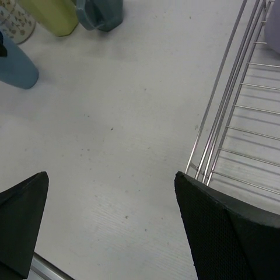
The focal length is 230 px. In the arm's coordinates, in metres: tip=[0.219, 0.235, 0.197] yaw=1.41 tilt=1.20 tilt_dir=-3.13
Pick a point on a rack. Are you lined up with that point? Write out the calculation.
Rack: pixel (224, 116)
Going straight down, the gripper lands at: (166, 192)
Error right in the image ≈ 0.085 m
Error up in the image ≈ 0.098 m
Image right, in the arm's axes = (cos(yaw), sin(yaw)) = (cos(1.41), sin(1.41)) = (0.160, 0.987)
Image up, in the arm's axes = (-sin(yaw), cos(yaw)) = (-0.987, 0.160)
Move = error right × image right + error up × image up = 0.085 × (0.160, 0.987) + 0.098 × (-0.987, 0.160) = (-0.083, 0.100) m
New position = tip + move = (0.219, 0.235) + (-0.083, 0.100) = (0.136, 0.335) m
Length of the move = √((-0.083)² + 0.100²) = 0.130 m
Lined up (within 0.02 m)? 0.130 ≥ 0.02, so no
